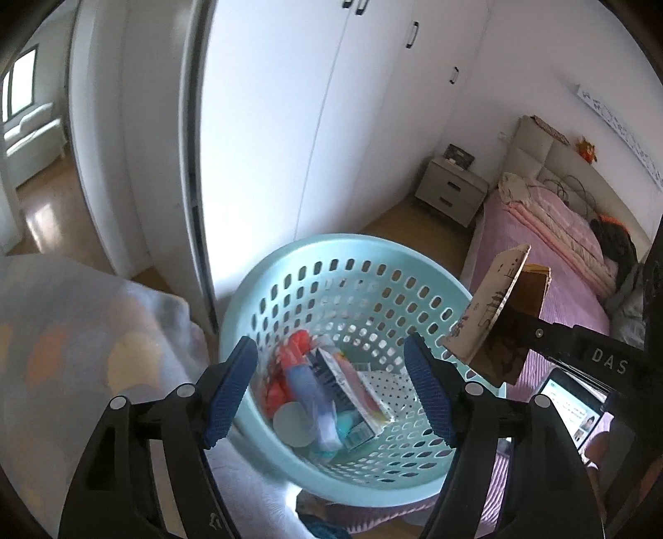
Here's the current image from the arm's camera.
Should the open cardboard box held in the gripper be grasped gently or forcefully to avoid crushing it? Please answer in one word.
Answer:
Gently
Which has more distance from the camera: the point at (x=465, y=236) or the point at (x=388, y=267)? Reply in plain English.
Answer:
The point at (x=465, y=236) is further away.
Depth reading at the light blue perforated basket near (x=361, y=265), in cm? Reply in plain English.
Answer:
Its depth is about 30.4 cm.
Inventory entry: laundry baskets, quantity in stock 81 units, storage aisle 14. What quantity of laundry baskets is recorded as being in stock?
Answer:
The recorded quantity in stock is 81 units.
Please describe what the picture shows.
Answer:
The picture shows a bedroom with white wardrobes, a bed and a nightstand, with a light blue perforated basket holding assorted items in the foreground and black grippers around it, one of which holds an open cardboard box.
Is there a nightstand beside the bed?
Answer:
Yes, there is.
